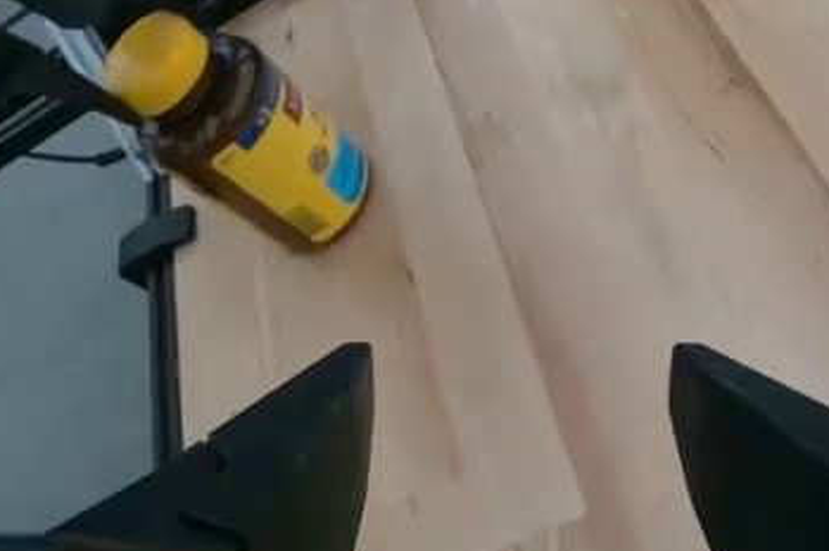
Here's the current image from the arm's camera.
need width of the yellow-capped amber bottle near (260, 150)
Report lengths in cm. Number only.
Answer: 6.6
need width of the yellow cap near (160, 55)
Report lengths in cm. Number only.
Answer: 4.3
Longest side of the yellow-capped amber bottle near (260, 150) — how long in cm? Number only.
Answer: 14.1
